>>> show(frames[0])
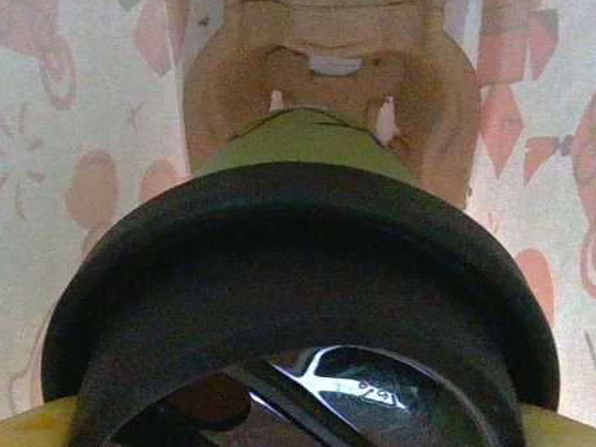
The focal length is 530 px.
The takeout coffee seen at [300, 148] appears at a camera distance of 105 mm.
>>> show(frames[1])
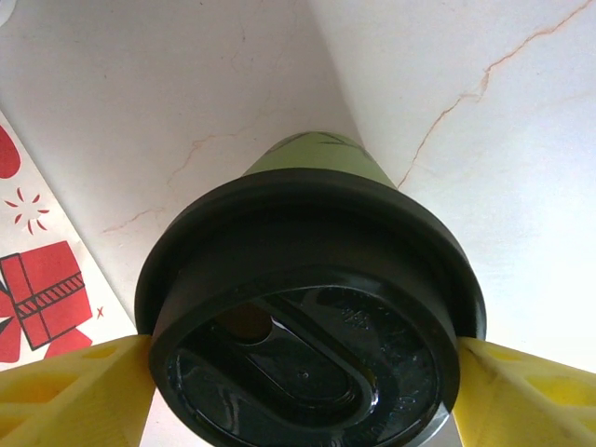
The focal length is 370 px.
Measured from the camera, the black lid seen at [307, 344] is 80 mm away.
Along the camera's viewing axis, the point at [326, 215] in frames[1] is 77 mm out.
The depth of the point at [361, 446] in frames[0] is 75 mm.
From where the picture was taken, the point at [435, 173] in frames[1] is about 182 mm away.
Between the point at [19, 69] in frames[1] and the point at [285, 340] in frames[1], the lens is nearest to the point at [285, 340] in frames[1].
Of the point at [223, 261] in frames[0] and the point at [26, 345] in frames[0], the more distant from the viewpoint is the point at [26, 345] in frames[0].
